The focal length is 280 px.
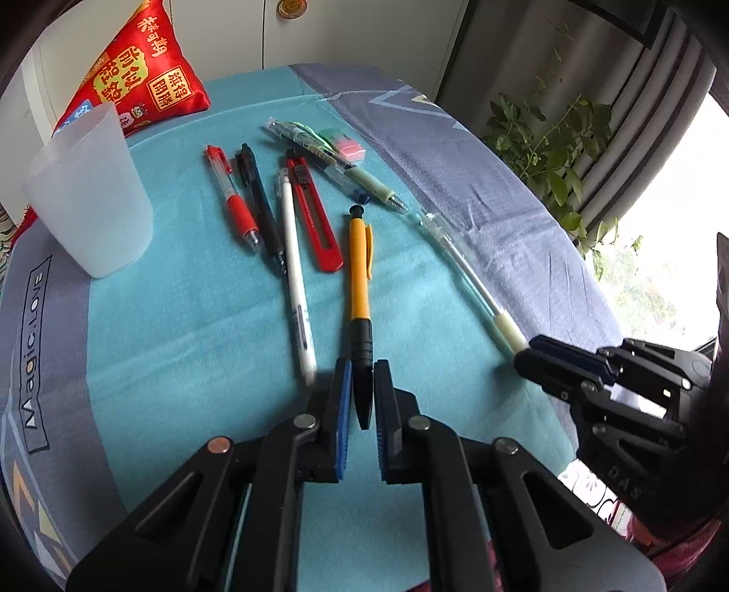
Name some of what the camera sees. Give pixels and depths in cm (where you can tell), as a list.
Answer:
- orange pen (359, 269): 15.2 cm
- red pen (230, 198): 16.2 cm
- red cushion (141, 73)
- pink-green eraser (346, 144): 20.6 cm
- translucent cup (87, 196)

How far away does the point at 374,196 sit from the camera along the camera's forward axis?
193 mm

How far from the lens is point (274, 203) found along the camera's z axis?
0.175m

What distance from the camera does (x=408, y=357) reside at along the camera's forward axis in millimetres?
140

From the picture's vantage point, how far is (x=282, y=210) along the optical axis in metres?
0.167

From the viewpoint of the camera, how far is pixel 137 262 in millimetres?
137

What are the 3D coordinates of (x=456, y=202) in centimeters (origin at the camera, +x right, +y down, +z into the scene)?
(7.2, -7.5, 20.4)

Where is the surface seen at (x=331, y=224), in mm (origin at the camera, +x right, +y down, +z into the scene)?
(-22, -46, 173)

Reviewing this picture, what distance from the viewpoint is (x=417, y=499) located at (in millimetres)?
106

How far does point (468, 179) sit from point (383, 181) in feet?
0.286

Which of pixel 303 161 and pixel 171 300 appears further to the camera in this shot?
pixel 303 161

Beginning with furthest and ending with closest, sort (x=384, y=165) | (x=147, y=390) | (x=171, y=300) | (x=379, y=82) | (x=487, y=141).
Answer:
(x=487, y=141) > (x=379, y=82) > (x=384, y=165) > (x=171, y=300) > (x=147, y=390)

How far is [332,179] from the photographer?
0.196 m

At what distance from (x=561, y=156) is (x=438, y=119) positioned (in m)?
0.389

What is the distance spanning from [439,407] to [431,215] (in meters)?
0.130

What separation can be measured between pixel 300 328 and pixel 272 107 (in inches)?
10.18

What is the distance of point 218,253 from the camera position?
0.493 ft

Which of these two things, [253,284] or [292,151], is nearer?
[253,284]
